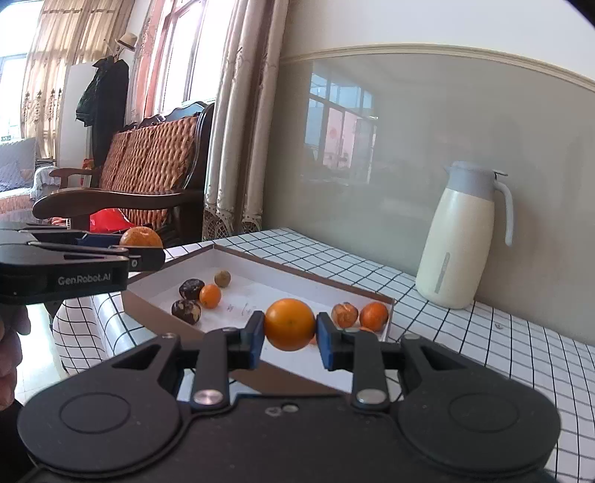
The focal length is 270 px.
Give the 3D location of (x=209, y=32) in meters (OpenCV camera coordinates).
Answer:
(-0.471, -1.276, 1.177)

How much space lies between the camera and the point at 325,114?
0.711m

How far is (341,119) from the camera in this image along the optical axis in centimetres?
68.1

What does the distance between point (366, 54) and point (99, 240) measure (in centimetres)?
74.9

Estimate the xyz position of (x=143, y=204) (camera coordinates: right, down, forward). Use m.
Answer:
(-0.453, -0.151, 0.764)

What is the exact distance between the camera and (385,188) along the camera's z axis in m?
0.638

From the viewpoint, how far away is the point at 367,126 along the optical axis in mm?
637

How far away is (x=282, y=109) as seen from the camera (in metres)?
0.810

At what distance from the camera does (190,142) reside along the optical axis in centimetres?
91.6

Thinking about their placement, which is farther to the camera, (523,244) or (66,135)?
(66,135)

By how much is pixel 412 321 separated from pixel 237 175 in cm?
64.5

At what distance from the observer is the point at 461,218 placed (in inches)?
16.86

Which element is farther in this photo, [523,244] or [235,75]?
[235,75]

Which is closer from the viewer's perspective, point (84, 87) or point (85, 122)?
point (85, 122)

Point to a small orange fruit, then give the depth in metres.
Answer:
(210, 295), 0.378 metres

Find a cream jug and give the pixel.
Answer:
(461, 245)

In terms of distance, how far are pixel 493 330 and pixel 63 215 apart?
3.457 ft

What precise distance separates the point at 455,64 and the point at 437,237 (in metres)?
0.422

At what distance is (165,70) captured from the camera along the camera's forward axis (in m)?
1.601
